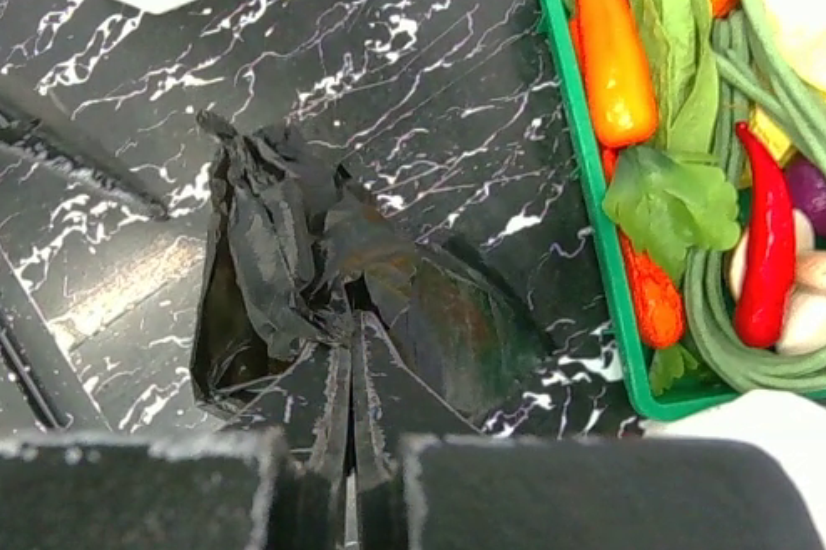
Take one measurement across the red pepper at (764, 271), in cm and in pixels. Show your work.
Actual span ≈ 13.7 cm
Opposite edges: (764, 348), (766, 149)
Apparent span = √((766 − 764)² + (348 − 149)²) = 199 px
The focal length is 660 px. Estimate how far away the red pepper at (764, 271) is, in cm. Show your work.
Depth = focal length × actual span ÷ apparent span = 660 × 13.7 ÷ 199 = 45.4 cm
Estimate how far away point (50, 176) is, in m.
0.554
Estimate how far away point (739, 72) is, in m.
0.467
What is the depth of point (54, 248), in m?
0.542
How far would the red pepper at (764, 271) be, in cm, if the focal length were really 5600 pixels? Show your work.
Depth = focal length × actual span ÷ apparent span = 5600 × 13.7 ÷ 199 = 385.5 cm
